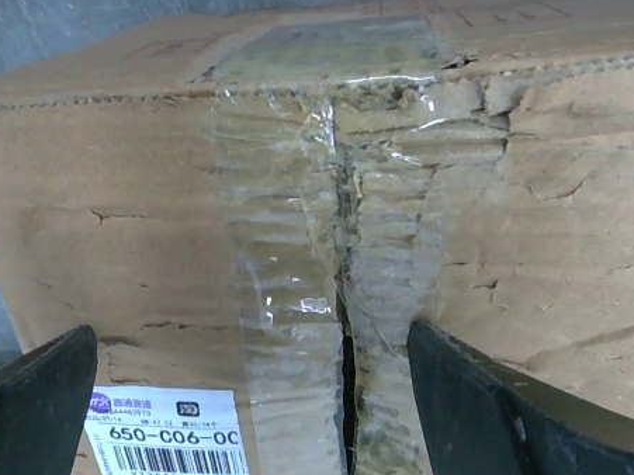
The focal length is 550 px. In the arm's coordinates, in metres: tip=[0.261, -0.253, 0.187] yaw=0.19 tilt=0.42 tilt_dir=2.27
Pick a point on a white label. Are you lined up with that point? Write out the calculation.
White label: at (167, 446)
Spot straight below the gripper: (252, 334)
Gap right in the picture ≈ -0.025 m
Gap up in the picture ≈ -0.038 m
Picture right, in the arm's axes = (cos(yaw), sin(yaw)) = (cos(0.19), sin(0.19)) = (0.982, 0.189)
Picture up, in the arm's axes = (-sin(yaw), cos(yaw)) = (-0.189, 0.982)
Move = gap right * picture right + gap up * picture up = -0.025 * (0.982, 0.189) + (-0.038) * (-0.189, 0.982) = (-0.017, -0.042) m
Goal = tip + move = (0.261, -0.253) + (-0.017, -0.042) = (0.244, -0.295) m
Length of the move = sqrt((-0.017)^2 + (-0.042)^2) = 0.045 m
Lined up (within 0.02 m)? 0.045 >= 0.02, so no
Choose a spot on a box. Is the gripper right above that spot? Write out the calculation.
Box: at (242, 193)
Spot straight below the gripper: (252, 334)
Gap right in the picture ≈ -0.001 m
Gap up in the picture ≈ 0.044 m
Picture right, in the arm's axes = (cos(yaw), sin(yaw)) = (cos(0.19), sin(0.19)) = (0.982, 0.189)
Picture up, in the arm's axes = (-sin(yaw), cos(yaw)) = (-0.189, 0.982)
Move = gap right * picture right + gap up * picture up = -0.001 * (0.982, 0.189) + 0.044 * (-0.189, 0.982) = (-0.009, 0.043) m
Goal = tip + move = (0.261, -0.253) + (-0.009, 0.043) = (0.252, -0.210) m
Length of the move = sqrt((-0.009)^2 + 0.043^2) = 0.044 m
Lined up (within 0.02 m)? 0.044 >= 0.02, so no
